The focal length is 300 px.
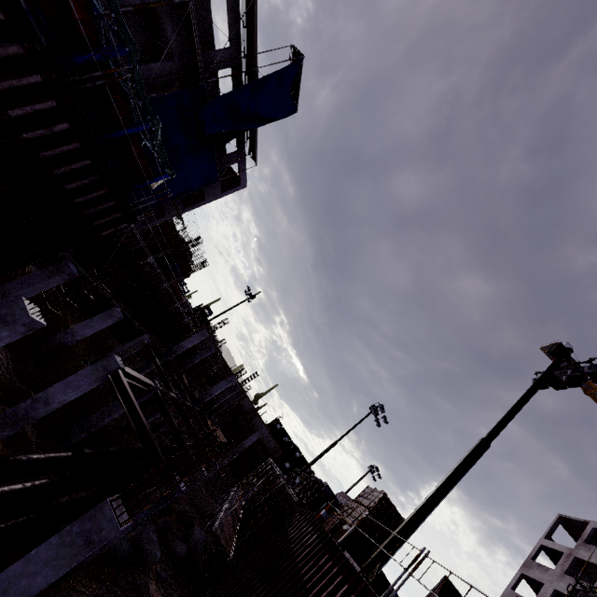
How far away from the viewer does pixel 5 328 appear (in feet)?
22.0

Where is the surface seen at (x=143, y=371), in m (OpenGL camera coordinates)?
(-13.24, -6.24, -25.44)

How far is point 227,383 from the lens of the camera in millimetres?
25844

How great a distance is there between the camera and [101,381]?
11.4m

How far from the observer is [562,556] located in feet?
102

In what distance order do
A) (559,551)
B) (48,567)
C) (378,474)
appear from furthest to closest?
(378,474), (559,551), (48,567)

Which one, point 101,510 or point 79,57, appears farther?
point 79,57

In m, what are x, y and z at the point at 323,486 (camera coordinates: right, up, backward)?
(1.48, -11.24, -17.84)

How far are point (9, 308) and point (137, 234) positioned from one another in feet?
51.3

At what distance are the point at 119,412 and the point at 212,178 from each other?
19150mm

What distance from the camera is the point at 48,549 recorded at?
204 inches

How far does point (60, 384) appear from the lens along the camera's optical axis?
10789 mm

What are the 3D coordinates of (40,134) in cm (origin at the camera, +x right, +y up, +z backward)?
(-582, 369, -673)

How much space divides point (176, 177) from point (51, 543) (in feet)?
76.4

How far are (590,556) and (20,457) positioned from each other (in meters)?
43.8

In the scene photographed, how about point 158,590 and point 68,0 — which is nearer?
point 68,0

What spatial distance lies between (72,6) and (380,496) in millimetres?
16813

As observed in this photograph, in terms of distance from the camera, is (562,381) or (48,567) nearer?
(48,567)

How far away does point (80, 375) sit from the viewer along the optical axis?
11008 millimetres

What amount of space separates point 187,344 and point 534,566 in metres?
43.4

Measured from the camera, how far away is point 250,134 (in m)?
25.8

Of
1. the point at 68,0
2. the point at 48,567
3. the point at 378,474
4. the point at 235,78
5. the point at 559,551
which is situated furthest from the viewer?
the point at 378,474

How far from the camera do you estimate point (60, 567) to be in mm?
5109
